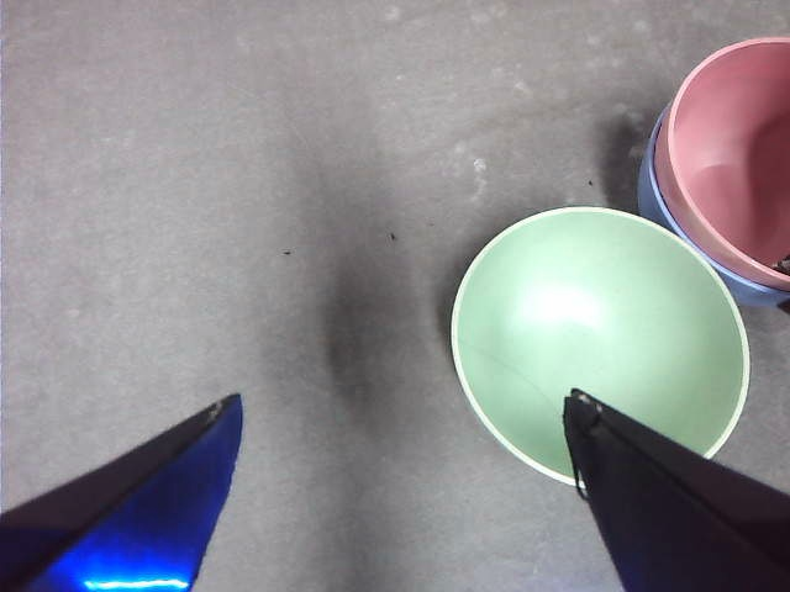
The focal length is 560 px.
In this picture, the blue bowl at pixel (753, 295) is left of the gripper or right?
right
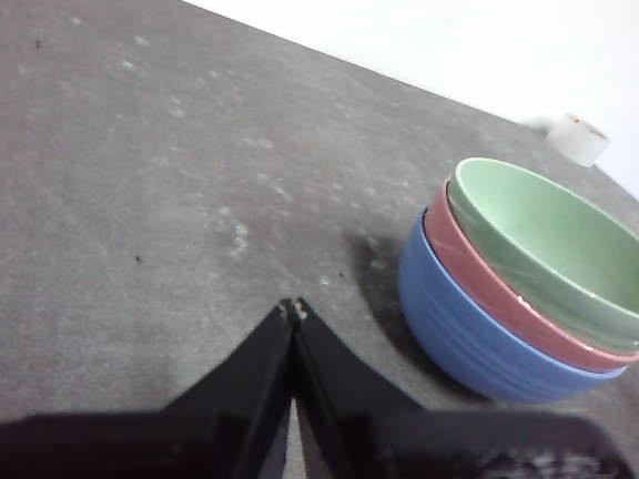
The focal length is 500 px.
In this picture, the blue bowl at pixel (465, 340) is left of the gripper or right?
right
